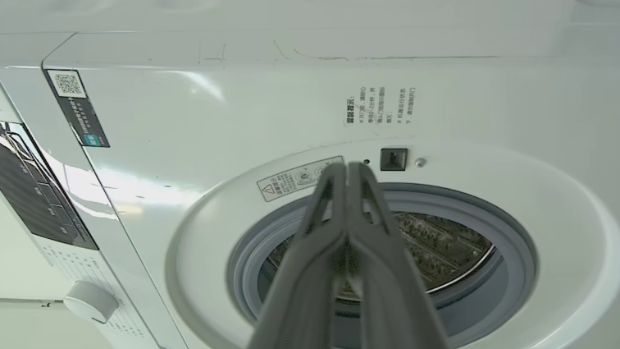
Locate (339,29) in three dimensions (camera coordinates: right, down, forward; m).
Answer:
(0.022, -0.107, 0.291)

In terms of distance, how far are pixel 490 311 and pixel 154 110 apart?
17.41 inches

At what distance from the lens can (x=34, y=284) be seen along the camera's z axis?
137.7cm

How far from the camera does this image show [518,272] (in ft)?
1.393

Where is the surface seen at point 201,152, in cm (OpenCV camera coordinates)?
(-8.2, -1.8, 31.5)

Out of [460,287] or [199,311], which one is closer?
[199,311]

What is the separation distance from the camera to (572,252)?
40.4 centimetres

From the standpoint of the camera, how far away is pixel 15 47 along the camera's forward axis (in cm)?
30.0

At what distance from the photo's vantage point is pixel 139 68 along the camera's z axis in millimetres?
271

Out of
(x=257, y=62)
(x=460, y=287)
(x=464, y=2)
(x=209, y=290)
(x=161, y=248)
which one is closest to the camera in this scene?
(x=257, y=62)

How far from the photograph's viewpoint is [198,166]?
32.5 cm

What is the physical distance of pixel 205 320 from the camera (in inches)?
20.64

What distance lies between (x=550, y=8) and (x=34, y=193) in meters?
0.469

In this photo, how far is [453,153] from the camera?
0.322m

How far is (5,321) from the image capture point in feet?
4.516

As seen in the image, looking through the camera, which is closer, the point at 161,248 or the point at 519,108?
the point at 519,108

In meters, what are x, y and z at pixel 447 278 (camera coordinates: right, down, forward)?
(0.210, 0.159, 0.618)

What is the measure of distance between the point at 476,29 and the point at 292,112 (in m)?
0.146

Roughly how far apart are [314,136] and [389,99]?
2.40 inches

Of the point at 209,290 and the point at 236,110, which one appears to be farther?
the point at 209,290

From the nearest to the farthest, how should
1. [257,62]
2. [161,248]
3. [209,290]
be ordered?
[257,62], [161,248], [209,290]

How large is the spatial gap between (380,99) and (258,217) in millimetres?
176

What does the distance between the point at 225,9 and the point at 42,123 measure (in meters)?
0.162
